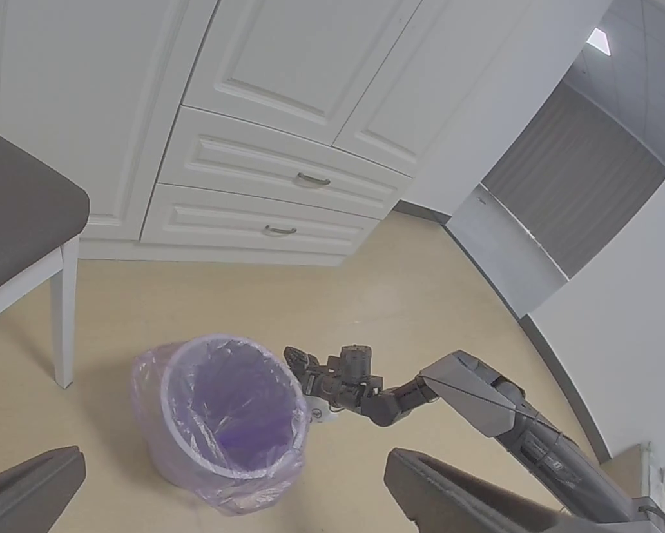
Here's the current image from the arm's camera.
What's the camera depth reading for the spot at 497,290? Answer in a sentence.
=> Measured from the camera, the spot at 497,290 is 99.6 inches away.
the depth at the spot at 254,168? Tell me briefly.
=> The depth of the spot at 254,168 is 30.1 inches.
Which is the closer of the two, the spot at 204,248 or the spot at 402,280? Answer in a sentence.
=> Between the spot at 204,248 and the spot at 402,280, the lens is nearest to the spot at 204,248.
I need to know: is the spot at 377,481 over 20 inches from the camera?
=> Yes.
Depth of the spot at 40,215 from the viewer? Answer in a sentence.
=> The camera sees the spot at 40,215 at a depth of 8.9 inches.
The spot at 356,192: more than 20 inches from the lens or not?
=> Yes.
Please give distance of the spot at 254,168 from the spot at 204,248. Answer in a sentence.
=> The estimated distance from the spot at 204,248 to the spot at 254,168 is 11.0 inches.
